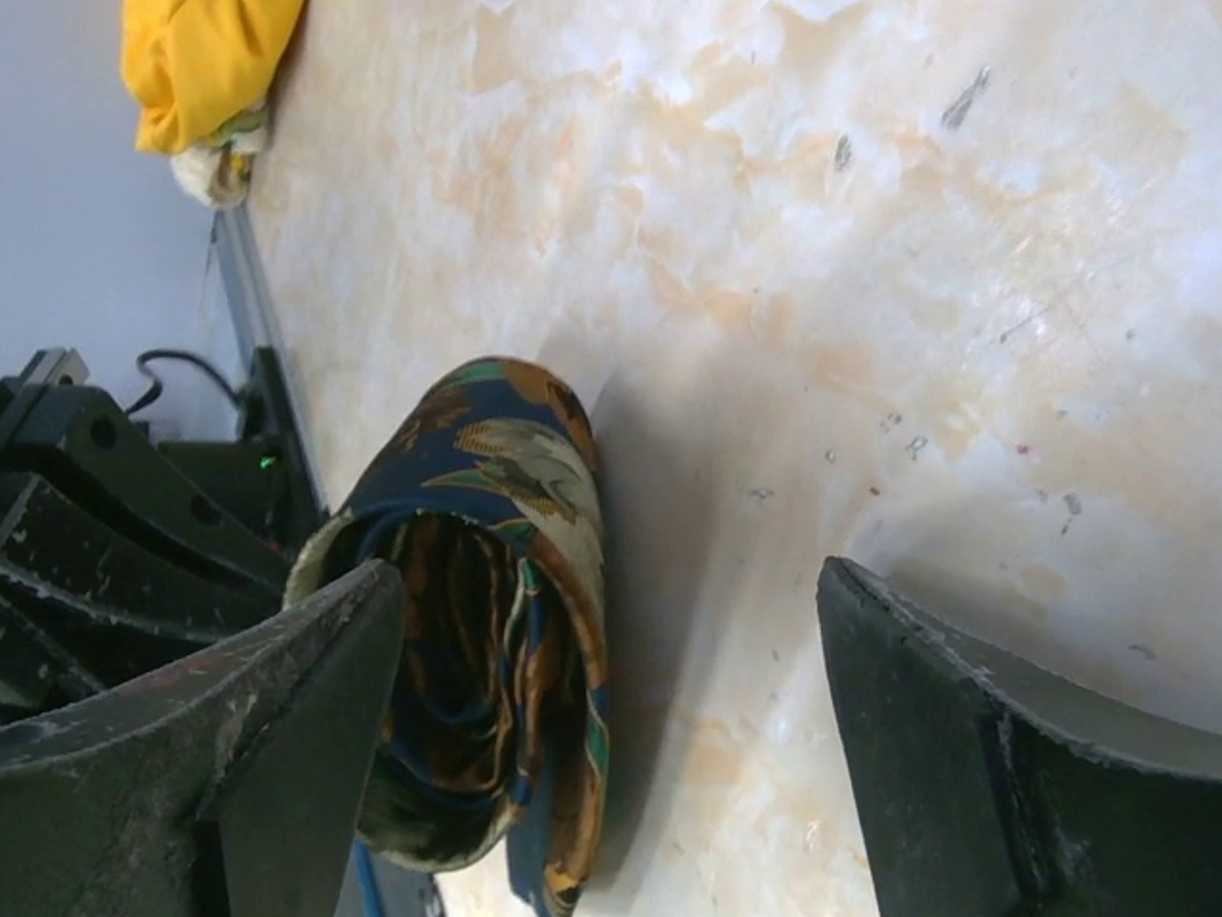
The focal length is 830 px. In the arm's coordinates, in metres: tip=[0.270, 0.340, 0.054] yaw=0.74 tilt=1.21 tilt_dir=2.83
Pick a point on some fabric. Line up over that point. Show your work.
Fabric: at (472, 505)
Going straight down, the gripper lands at: (763, 571)
Gap right in the image: about -0.027 m
Gap up in the image: about 0.013 m
Image right, in the arm's axes = (cos(yaw), sin(yaw)) = (cos(0.74), sin(0.74)) = (0.738, 0.674)
Image up, in the arm's axes = (-sin(yaw), cos(yaw)) = (-0.674, 0.738)
Move = gap right * image right + gap up * image up = -0.027 * (0.738, 0.674) + 0.013 * (-0.674, 0.738) = (-0.029, -0.009) m
Goal = tip + move = (0.270, 0.340) + (-0.029, -0.009) = (0.241, 0.331) m
Distance to move = sqrt((-0.029)^2 + (-0.009)^2) = 0.030 m
Already lined up (within 0.02 m)? 0.030 >= 0.02, so no
